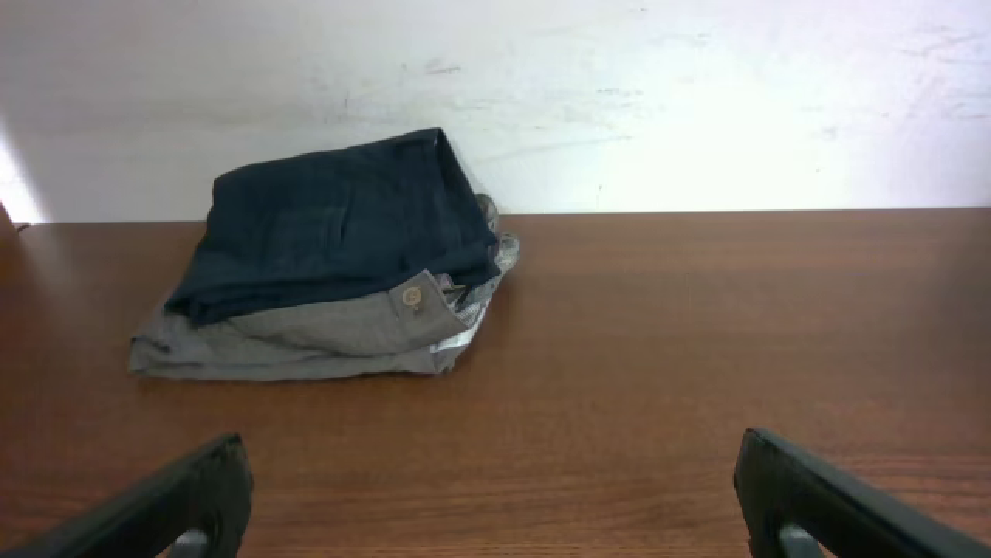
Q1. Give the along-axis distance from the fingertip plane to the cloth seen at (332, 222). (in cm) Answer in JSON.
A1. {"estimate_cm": 35}

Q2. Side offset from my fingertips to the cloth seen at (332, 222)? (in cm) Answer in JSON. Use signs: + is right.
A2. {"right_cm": -14}

